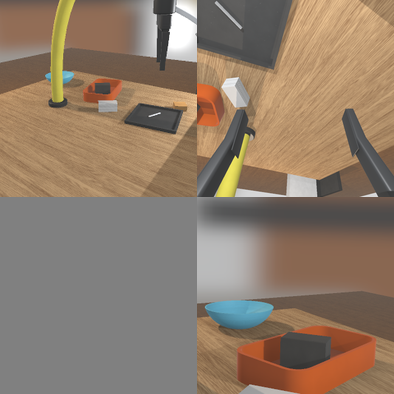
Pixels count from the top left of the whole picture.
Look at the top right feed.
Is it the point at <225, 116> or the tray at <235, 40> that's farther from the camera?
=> That would be the point at <225, 116>.
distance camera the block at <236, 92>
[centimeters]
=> Close to 40.1 cm.
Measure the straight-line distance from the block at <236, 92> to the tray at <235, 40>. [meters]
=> That's roughly 0.134 m.
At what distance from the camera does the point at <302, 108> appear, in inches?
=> Looks like 19.8 in.
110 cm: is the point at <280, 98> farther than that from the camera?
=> No.
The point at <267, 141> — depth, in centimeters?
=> It's 66.7 cm away.
